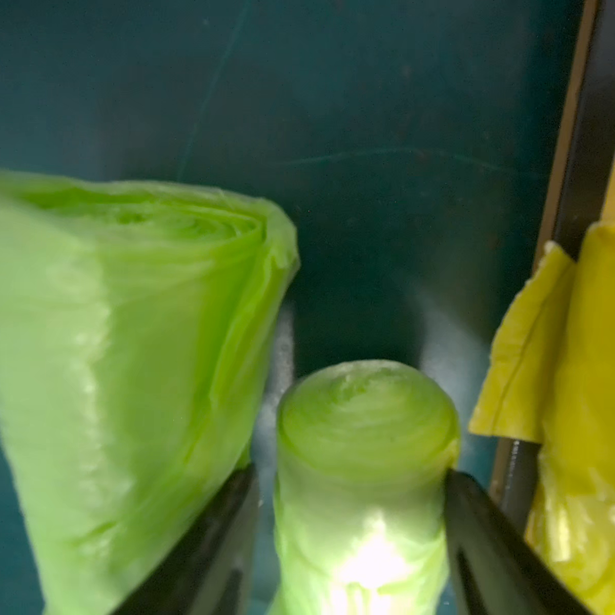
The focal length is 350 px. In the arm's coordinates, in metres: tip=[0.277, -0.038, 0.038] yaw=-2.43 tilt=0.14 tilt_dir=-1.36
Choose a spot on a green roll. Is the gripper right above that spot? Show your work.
Green roll: pixel (367, 427)
Going straight down, the gripper lands at: (352, 491)
Gap right in the image: about 0.003 m
Gap up in the image: about 0.021 m
Image right, in the arm's axes = (cos(yaw), sin(yaw)) = (cos(-2.43), sin(-2.43)) = (-0.757, -0.653)
Image up, in the arm's axes = (-sin(yaw), cos(yaw)) = (0.653, -0.757)
Move = gap right * image right + gap up * image up = 0.003 * (-0.757, -0.653) + 0.021 * (0.653, -0.757) = (0.011, -0.018) m
Goal = tip + move = (0.277, -0.038) + (0.011, -0.018) = (0.288, -0.056) m
Distance to move = sqrt(0.011^2 + (-0.018)^2) = 0.021 m
Lined up (within 0.02 m)? 0.021 >= 0.02, so no
